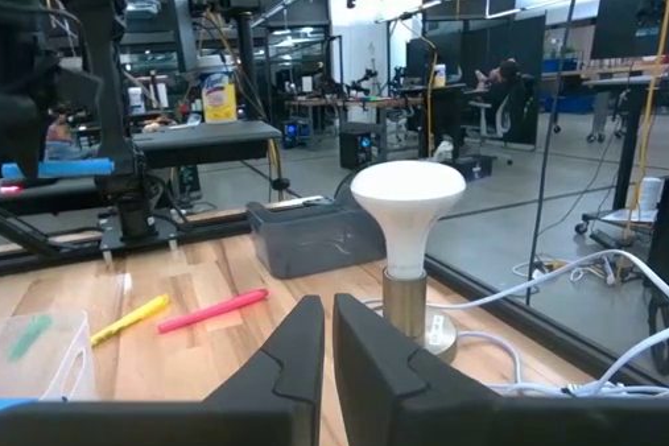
To carry something from the slim pink plastic marker at pixel (x=255, y=296) over to the lamp at pixel (x=407, y=190), which direction in the camera image does the arm travel, right or left?
right

Which edge of the image, left or right, should be trimmed inward to remove the slim pink plastic marker at pixel (x=255, y=296) while keeping the lamp at pixel (x=407, y=190)?
left

A rangefinder aimed at the lamp at pixel (x=407, y=190) accidentally measured the slim pink plastic marker at pixel (x=255, y=296) instead. Is the resulting reading for the lamp at pixel (x=407, y=190) too high or too low?
too high

